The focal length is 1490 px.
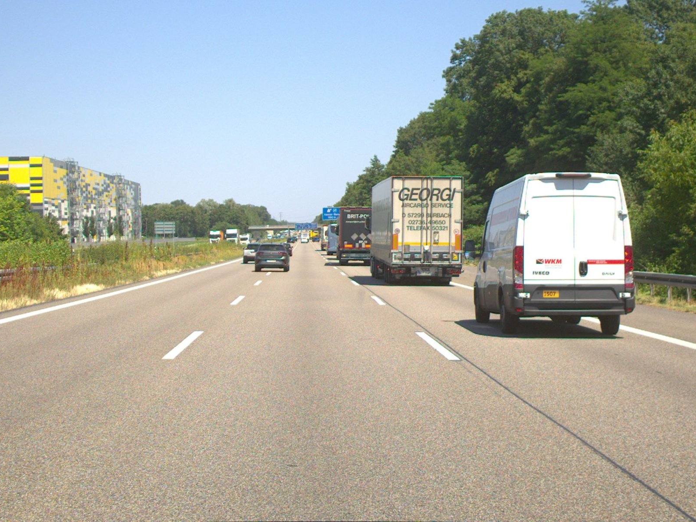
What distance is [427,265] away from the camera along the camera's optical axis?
52988 mm

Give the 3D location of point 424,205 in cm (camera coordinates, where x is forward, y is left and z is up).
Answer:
(5294, -271, 194)

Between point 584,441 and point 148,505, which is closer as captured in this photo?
point 148,505

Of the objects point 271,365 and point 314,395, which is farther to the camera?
point 271,365

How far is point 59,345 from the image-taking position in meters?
22.1

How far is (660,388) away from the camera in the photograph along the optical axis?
16.2m

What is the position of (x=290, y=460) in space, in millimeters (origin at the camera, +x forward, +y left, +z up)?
(10606, 407, -1414)

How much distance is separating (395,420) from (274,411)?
1236 mm

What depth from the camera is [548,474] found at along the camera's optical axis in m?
10.1

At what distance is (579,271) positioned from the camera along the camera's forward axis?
74.7ft

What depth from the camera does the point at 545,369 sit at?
721 inches

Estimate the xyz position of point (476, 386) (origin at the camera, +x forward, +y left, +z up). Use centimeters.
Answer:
(1620, -140, -135)

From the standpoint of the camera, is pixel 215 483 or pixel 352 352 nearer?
pixel 215 483

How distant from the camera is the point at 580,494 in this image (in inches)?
363

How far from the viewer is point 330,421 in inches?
510

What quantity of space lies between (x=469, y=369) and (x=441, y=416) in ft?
16.8

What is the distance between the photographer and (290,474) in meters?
10.1

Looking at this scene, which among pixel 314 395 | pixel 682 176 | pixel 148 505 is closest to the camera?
pixel 148 505

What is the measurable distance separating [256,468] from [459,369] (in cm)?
852

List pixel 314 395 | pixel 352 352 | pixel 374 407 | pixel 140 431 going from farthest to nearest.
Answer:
pixel 352 352
pixel 314 395
pixel 374 407
pixel 140 431

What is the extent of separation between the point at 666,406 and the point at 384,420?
3.05 m

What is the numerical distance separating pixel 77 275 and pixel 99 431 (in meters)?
35.1

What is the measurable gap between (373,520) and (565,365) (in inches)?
434
